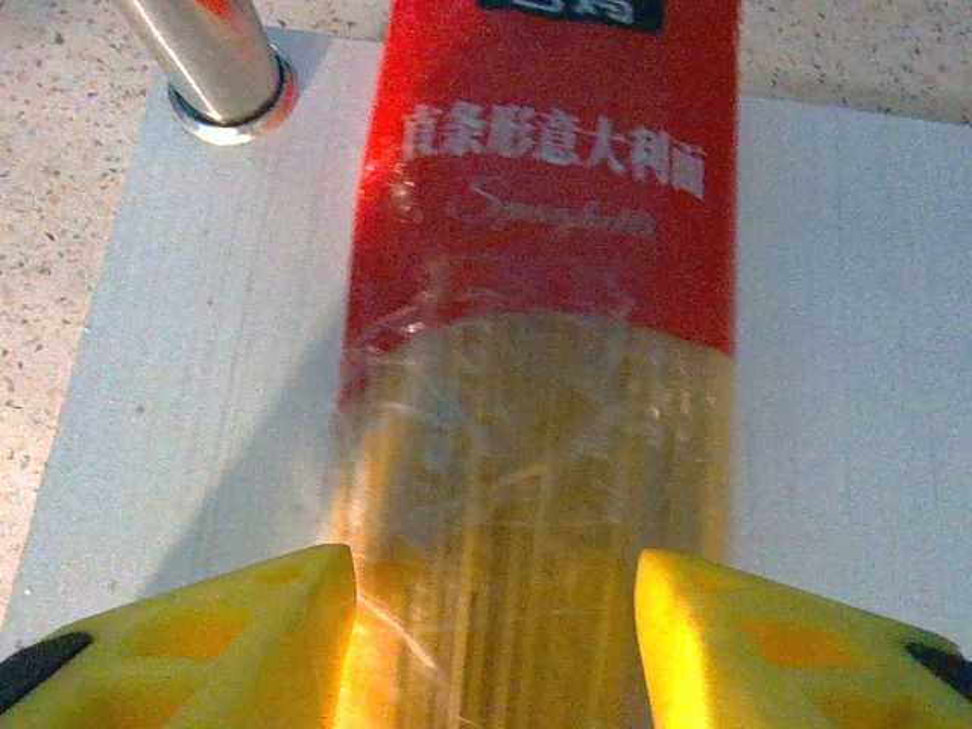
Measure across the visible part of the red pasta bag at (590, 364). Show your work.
True size ≈ 7.7 cm
Opposite edges: (342, 361), (734, 367)
Size in the image = √((734 - 342)² + (367 - 361)²) = 392 px
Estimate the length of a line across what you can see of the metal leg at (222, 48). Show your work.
True size ≈ 2.4 cm
Opposite edges: (168, 79), (262, 26)
Size in the image = √((262 - 168)² + (79 - 26)²) = 108 px
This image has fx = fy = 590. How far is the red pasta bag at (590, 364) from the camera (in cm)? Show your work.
Distance from the camera = focal length · true size / size in the image = 590 · 7.7 / 392 = 11.6 cm
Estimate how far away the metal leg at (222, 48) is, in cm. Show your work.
Distance from the camera = focal length · true size / size in the image = 590 · 2.4 / 108 = 13.1 cm
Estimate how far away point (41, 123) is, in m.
0.210
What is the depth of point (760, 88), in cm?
23.8
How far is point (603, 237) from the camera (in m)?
0.112
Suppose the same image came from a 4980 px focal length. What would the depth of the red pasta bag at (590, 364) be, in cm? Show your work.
Distance from the camera = focal length · true size / size in the image = 4980 · 7.7 / 392 = 97.8 cm
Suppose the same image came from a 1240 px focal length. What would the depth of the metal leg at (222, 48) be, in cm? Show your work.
Distance from the camera = focal length · true size / size in the image = 1240 · 2.4 / 108 = 27.6 cm
